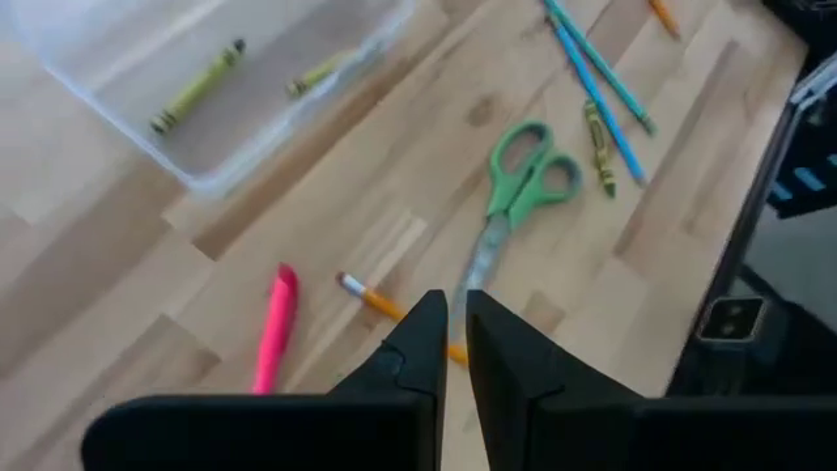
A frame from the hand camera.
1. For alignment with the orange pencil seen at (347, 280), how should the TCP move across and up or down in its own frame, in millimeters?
Shift 60 mm left and 66 mm down.
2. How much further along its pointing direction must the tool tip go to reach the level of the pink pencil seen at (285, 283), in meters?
0.14 m.
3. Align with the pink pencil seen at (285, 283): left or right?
Left for the pink pencil seen at (285, 283).
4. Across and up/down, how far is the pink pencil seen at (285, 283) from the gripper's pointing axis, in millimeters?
It's 95 mm left and 60 mm down in the gripper's frame.
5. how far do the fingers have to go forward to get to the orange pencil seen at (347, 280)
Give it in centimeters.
16 cm from the fingertips.
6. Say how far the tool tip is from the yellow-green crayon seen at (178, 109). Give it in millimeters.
Estimated at 262 mm.
